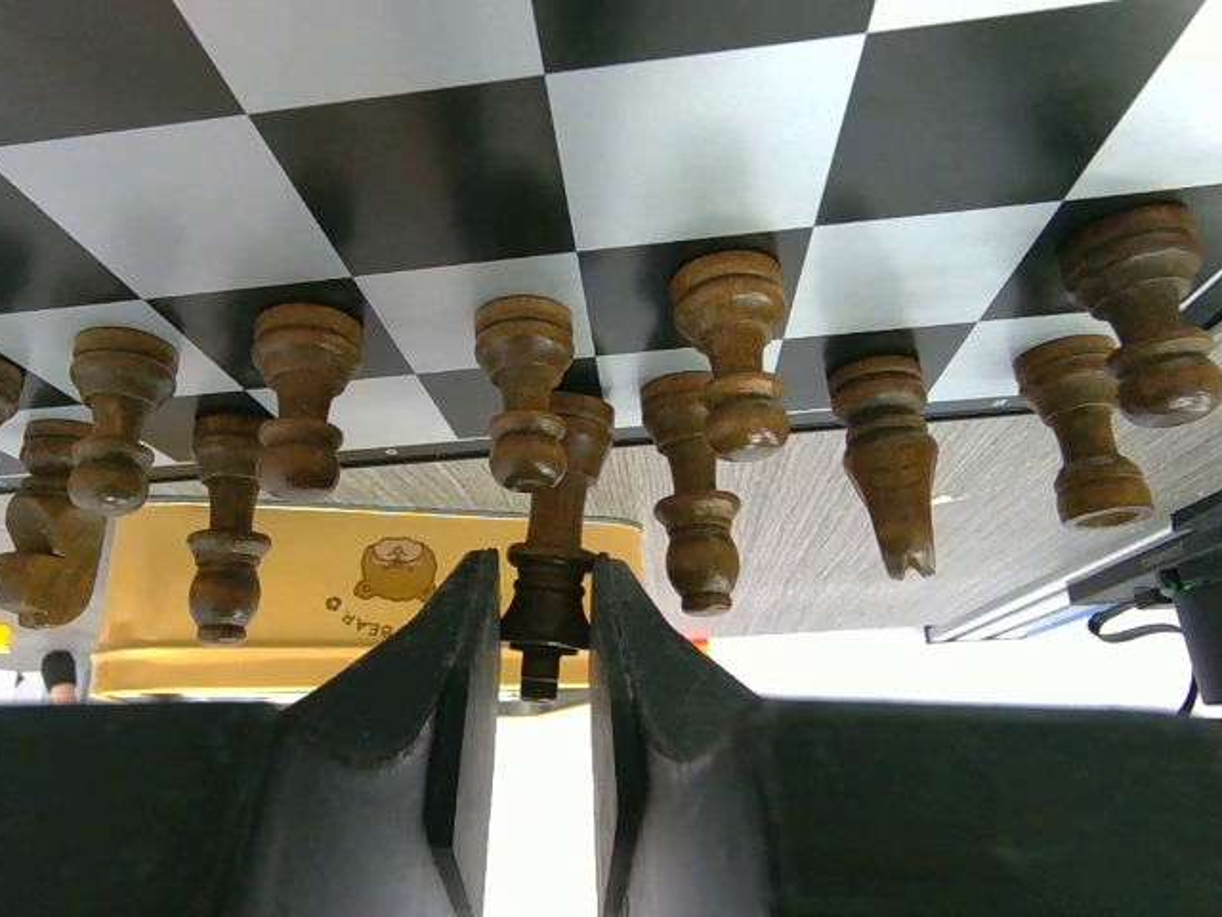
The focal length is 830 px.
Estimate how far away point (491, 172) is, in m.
0.097
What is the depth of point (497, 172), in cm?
9.7
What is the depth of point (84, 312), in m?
0.122
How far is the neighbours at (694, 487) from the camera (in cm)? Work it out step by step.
Real span ≈ 4.3 cm
Opposite edges: (680, 374), (711, 614)
Apparent span = √((711 - 680)² + (614 - 374)²) = 242 px
Depth = focal length · real span / apparent span = 830 · 4.3 / 242 = 14.7 cm
